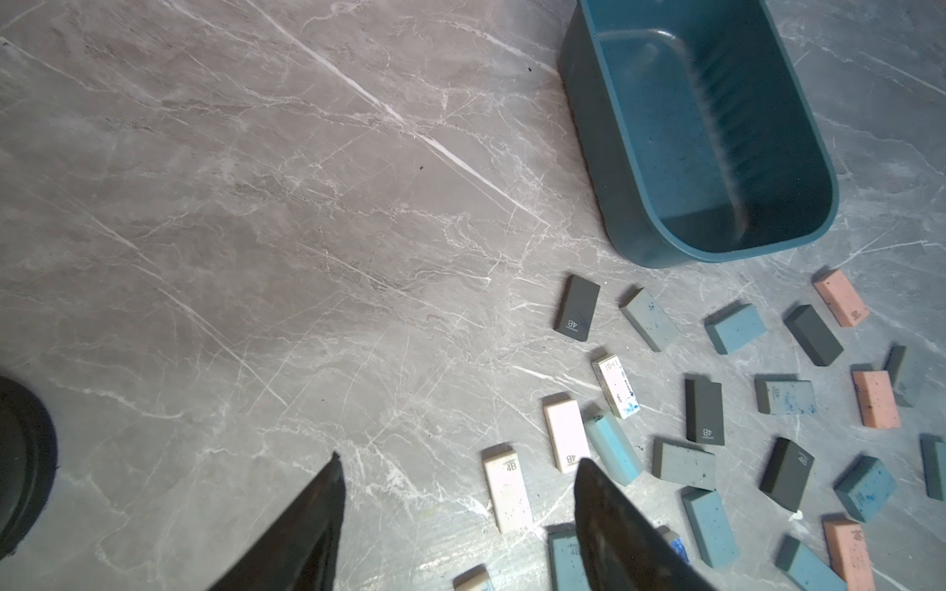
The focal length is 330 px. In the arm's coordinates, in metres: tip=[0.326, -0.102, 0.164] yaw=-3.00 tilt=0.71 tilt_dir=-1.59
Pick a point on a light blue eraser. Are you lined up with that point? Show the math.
Light blue eraser: at (622, 462)
Where the gripper would land if lowered vertically: (433, 414)
Offset right in the picture ≈ 0.136 m
Offset up in the picture ≈ -0.031 m
Picture right, in the arm's axes = (cos(yaw), sin(yaw)) = (cos(-3.00), sin(-3.00)) = (-0.990, -0.141)
Picture up, in the arm's axes = (-sin(yaw), cos(yaw)) = (0.141, -0.990)
Move = offset right × picture right + offset up × picture up = 0.136 × (-0.990, -0.141) + (-0.031) × (0.141, -0.990) = (-0.139, 0.012) m
Goal = tip + move = (0.326, -0.102) + (-0.139, 0.012) = (0.187, -0.090) m
Length of the move = √((-0.139)² + 0.012²) = 0.140 m
Lined up (within 0.02 m)? 0.140 ≥ 0.02, so no
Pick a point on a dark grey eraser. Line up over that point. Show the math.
Dark grey eraser: at (806, 325)
Where the gripper would land if lowered vertically: (433, 414)
Offset right in the picture ≈ 0.319 m
Offset up in the picture ≈ 0.065 m
Picture right, in the arm's axes = (cos(yaw), sin(yaw)) = (cos(-3.00), sin(-3.00)) = (-0.990, -0.141)
Picture up, in the arm's axes = (-sin(yaw), cos(yaw)) = (0.141, -0.990)
Move = offset right × picture right + offset up × picture up = 0.319 × (-0.990, -0.141) + 0.065 × (0.141, -0.990) = (-0.307, -0.109) m
Goal = tip + move = (0.326, -0.102) + (-0.307, -0.109) = (0.019, -0.211) m
Length of the move = √((-0.307)² + (-0.109)²) = 0.326 m
Already lined up (within 0.02 m)? 0.326 ≥ 0.02, so no
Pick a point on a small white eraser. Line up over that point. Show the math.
Small white eraser: at (612, 378)
Where the gripper would land if lowered vertically: (433, 414)
Offset right in the picture ≈ 0.134 m
Offset up in the picture ≈ 0.023 m
Picture right, in the arm's axes = (cos(yaw), sin(yaw)) = (cos(-3.00), sin(-3.00)) = (-0.990, -0.141)
Picture up, in the arm's axes = (-sin(yaw), cos(yaw)) = (0.141, -0.990)
Move = offset right × picture right + offset up × picture up = 0.134 × (-0.990, -0.141) + 0.023 × (0.141, -0.990) = (-0.129, -0.042) m
Goal = tip + move = (0.326, -0.102) + (-0.129, -0.042) = (0.197, -0.144) m
Length of the move = √((-0.129)² + (-0.042)²) = 0.136 m
Already lined up (within 0.02 m)? 0.136 ≥ 0.02, so no
